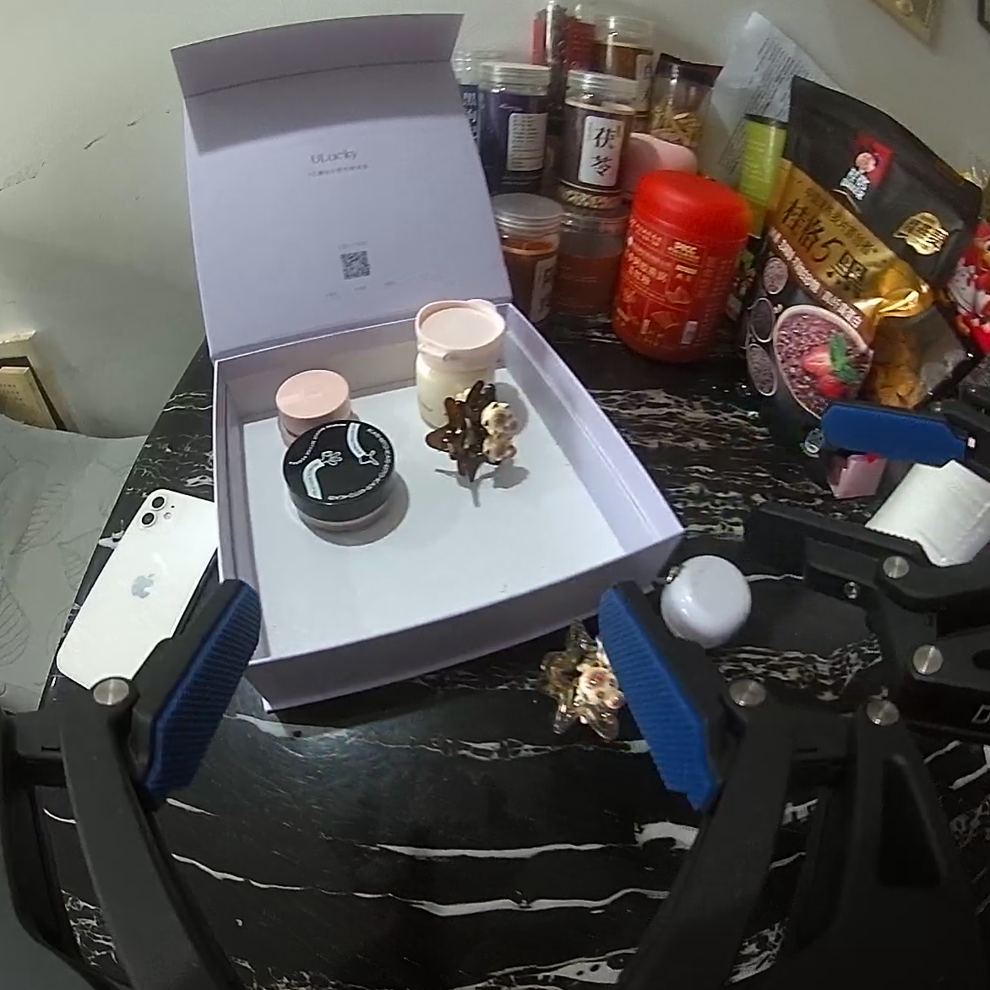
Input: Wiping the photo from its left edge toward its right edge, which gets reached sooner, the small pink-capped jar at x=313, y=404 or the brown hair clip?
Output: the small pink-capped jar
Input: With zero at the image's left edge, would a horizontal ruler reading at the brown hair clip exceed one at the small pink-capped jar at x=313, y=404?
Output: yes
